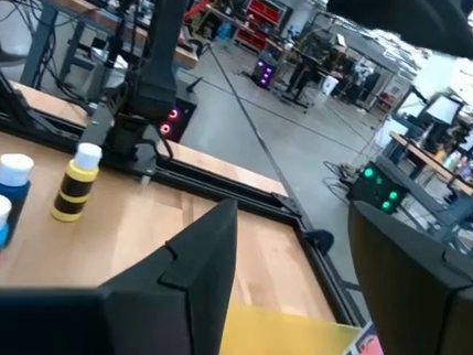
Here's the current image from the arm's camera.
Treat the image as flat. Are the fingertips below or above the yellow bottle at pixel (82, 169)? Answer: Below.
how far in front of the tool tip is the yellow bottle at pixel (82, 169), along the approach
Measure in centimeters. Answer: 28.8 cm.
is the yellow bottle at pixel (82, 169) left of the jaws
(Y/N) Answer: Y.
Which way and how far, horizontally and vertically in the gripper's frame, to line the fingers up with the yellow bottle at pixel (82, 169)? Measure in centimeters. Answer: Left 22.3 cm, down 10.7 cm.
